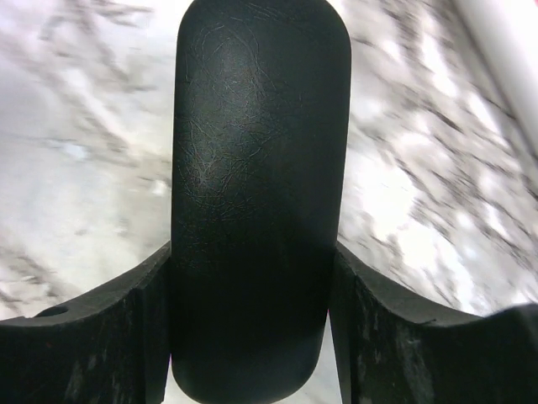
left or right of the gripper, the marble at (440,214)?
right

How far ahead of your fingertips is the marble at (440,214), counting only the way the gripper faces (mm)?
12

